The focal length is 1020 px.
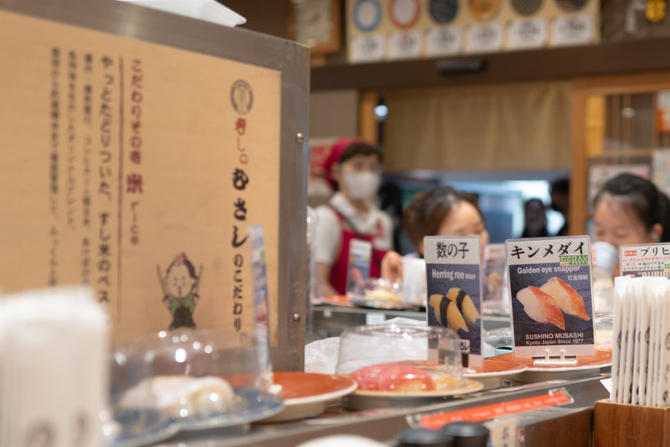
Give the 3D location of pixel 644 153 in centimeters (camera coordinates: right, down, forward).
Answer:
(197, -45, 638)

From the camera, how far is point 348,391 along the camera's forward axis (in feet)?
4.55

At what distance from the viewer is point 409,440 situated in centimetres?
109

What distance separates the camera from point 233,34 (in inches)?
60.8

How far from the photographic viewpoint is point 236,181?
154 centimetres

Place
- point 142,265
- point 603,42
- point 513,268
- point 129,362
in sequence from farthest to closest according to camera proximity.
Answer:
point 603,42
point 513,268
point 142,265
point 129,362

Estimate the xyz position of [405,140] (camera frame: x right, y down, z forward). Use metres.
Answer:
(0.54, -0.61, 7.69)

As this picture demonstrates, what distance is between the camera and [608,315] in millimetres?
2708

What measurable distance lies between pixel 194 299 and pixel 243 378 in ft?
0.75

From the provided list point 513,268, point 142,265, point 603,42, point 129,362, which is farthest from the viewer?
point 603,42

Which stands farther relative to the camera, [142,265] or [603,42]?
[603,42]

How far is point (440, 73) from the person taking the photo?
23.6 ft

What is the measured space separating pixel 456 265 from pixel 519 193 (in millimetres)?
5981

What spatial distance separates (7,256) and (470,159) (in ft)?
20.5

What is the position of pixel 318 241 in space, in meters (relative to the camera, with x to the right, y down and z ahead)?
(-0.08, 0.10, 5.40)

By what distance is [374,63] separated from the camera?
7.57 m

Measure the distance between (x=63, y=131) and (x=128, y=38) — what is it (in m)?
0.16

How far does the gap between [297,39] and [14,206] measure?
7178 mm

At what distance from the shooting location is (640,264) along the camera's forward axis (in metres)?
2.18

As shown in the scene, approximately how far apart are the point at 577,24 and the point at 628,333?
214 inches

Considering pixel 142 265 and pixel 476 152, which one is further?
pixel 476 152

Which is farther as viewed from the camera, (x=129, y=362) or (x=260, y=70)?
(x=260, y=70)

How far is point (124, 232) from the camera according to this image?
4.52 ft
